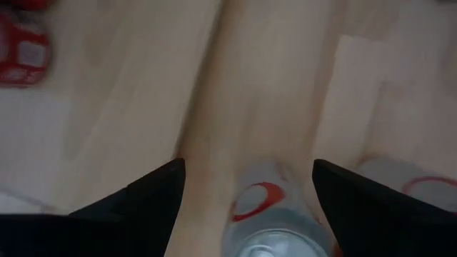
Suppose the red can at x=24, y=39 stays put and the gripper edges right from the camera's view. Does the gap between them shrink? No.
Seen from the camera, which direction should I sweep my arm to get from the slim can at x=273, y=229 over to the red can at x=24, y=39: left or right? Left.
